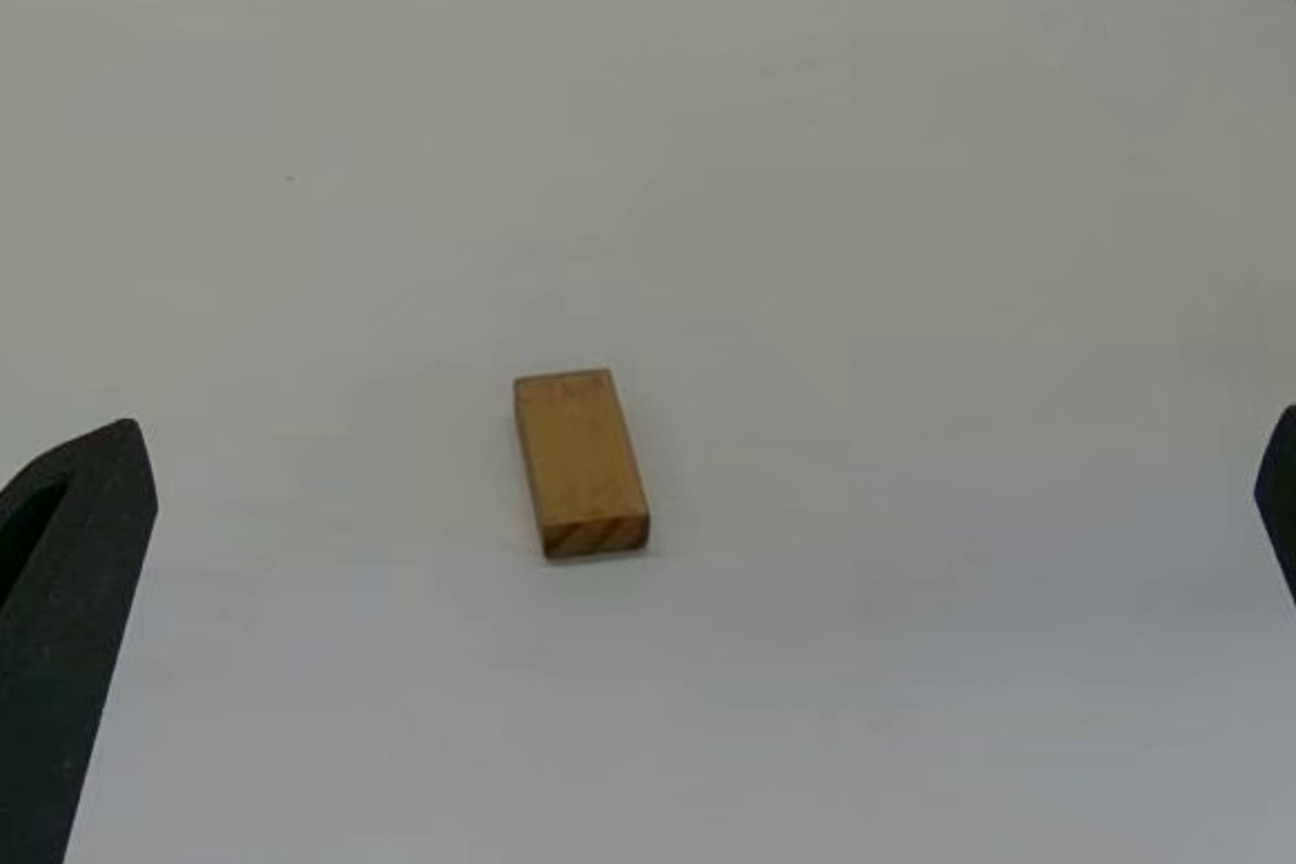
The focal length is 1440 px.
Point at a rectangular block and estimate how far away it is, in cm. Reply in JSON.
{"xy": [571, 415], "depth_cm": 41.0}
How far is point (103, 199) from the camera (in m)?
0.51
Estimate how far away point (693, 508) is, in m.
0.41
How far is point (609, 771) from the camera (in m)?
0.35
